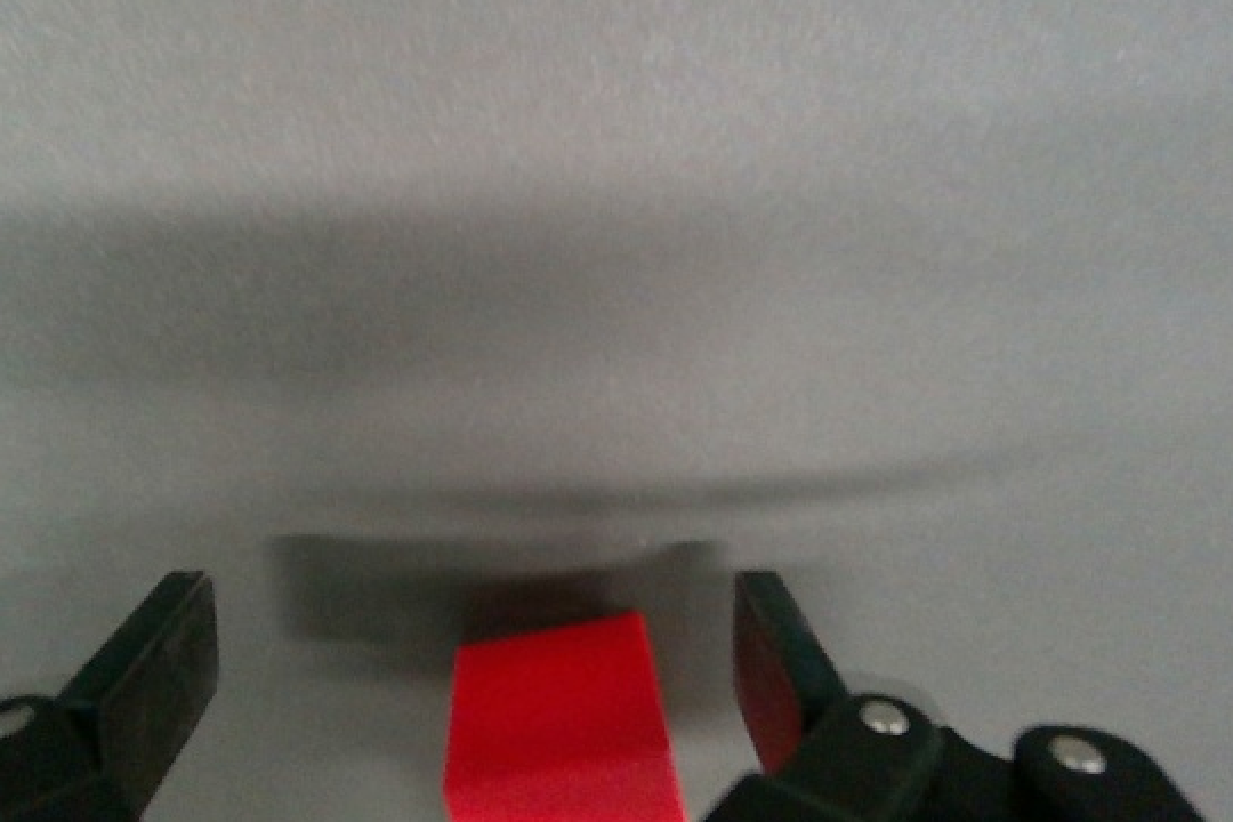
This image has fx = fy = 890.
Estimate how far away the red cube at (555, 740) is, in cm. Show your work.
True size ≈ 3.3 cm
Edges: (447, 761), (664, 721)
Size in pixels = √((664 − 447)² + (761 − 721)²) = 221 px
Depth = focal length × true size / size in pixels = 890 × 3.3 / 221 = 13.3 cm
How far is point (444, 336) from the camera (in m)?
0.147
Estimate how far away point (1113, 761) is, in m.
0.092
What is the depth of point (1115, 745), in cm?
9.5
